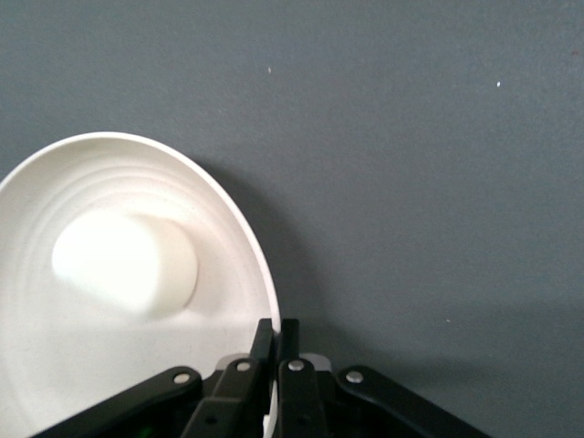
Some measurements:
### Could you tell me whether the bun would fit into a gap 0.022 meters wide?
No.

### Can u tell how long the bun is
0.076 meters.

